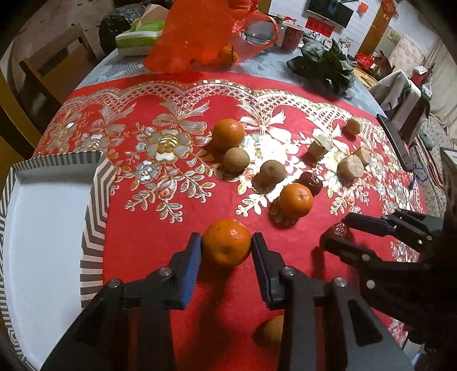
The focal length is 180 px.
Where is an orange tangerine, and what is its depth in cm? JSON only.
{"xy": [226, 242], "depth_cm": 10.5}
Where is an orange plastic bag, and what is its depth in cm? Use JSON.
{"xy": [200, 43], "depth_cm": 19.0}
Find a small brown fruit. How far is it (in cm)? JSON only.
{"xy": [273, 328], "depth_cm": 10.4}
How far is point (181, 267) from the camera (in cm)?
8.2
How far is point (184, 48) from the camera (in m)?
0.200
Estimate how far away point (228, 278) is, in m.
0.135
